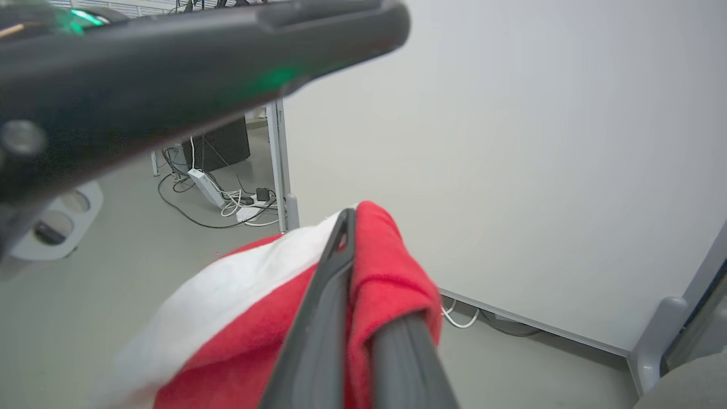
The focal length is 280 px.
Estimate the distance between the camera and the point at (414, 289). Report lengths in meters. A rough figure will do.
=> 0.07
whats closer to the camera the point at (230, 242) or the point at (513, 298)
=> point at (513, 298)
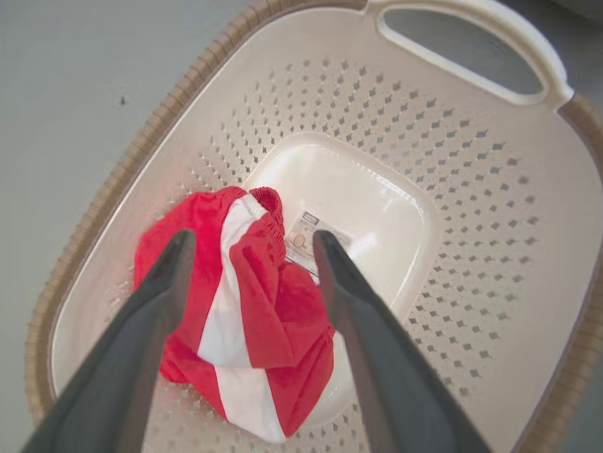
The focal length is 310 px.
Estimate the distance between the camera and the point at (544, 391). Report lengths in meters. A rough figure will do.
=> 0.15
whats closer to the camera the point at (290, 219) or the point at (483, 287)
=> point at (483, 287)
